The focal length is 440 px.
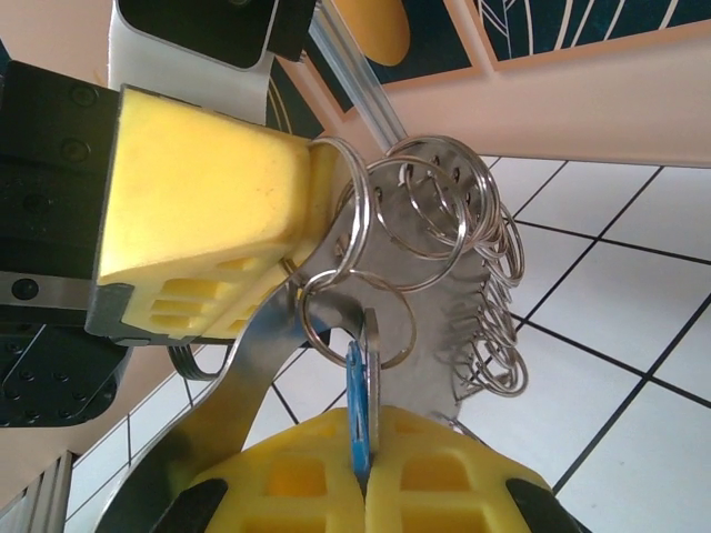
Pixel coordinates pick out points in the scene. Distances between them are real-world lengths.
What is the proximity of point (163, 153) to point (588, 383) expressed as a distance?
30.7 cm

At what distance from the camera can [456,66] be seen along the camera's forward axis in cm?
54.6

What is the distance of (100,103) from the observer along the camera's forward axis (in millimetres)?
117

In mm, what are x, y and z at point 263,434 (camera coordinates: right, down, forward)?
(-92, 165, 441)

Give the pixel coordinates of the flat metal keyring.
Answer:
[256, 378]

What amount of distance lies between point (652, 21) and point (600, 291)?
217 millimetres

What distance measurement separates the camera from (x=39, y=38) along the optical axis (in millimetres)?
530

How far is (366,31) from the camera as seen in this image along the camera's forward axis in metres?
0.637

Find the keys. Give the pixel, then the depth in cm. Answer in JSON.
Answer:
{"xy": [356, 383], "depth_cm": 7.7}

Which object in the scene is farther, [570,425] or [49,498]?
[49,498]

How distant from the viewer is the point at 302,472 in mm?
71

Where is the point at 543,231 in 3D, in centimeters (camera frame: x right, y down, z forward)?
(18.3, -3.8, 42.4)

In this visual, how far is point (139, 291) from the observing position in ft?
0.257

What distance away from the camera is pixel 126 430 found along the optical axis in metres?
0.605

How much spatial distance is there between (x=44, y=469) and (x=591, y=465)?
0.749 meters

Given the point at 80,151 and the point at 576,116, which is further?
the point at 576,116

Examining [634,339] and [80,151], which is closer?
[80,151]

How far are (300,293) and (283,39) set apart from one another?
108mm

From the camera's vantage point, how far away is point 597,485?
0.816ft
